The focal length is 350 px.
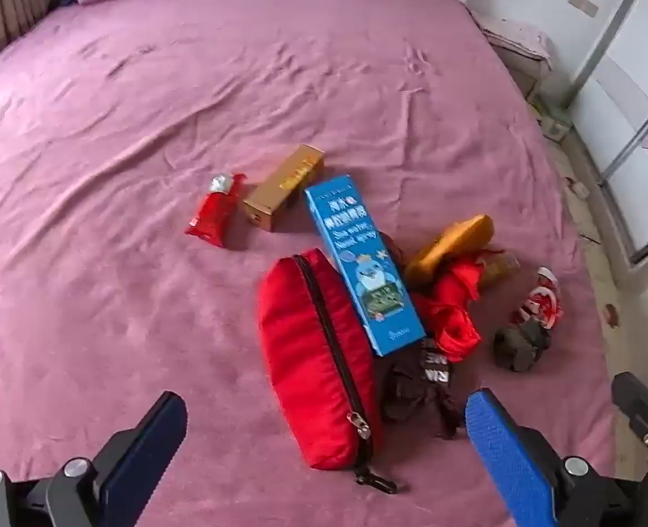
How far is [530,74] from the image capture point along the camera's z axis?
134.2cm

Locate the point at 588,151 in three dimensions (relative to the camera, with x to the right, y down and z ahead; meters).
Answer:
(1.481, -0.677, 1.479)

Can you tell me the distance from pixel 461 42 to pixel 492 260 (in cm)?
89.1

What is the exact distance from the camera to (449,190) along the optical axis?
483 millimetres

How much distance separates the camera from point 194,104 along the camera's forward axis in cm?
52.0

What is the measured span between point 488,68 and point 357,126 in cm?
60.5

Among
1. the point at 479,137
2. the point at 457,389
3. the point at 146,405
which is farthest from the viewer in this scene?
the point at 479,137

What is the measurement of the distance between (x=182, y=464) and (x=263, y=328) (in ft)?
0.495

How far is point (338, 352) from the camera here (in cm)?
30.4

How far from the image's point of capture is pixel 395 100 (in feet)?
1.940

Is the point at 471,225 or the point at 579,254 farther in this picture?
the point at 579,254

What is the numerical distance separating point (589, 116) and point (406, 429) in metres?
2.115

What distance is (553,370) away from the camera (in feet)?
1.170

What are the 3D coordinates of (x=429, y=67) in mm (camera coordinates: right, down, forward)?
(248, -476, 715)

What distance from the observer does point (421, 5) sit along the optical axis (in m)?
1.070

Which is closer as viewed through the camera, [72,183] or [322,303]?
[322,303]

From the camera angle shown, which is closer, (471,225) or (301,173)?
(471,225)

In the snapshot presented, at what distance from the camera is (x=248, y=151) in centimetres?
47.2

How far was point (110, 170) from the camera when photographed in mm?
423

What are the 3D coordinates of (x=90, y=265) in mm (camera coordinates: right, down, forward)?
(-275, -4, 345)

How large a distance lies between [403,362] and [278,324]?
130 millimetres

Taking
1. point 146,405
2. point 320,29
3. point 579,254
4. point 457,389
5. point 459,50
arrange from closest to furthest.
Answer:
point 146,405 → point 457,389 → point 579,254 → point 320,29 → point 459,50

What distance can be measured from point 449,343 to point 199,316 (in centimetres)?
24.5
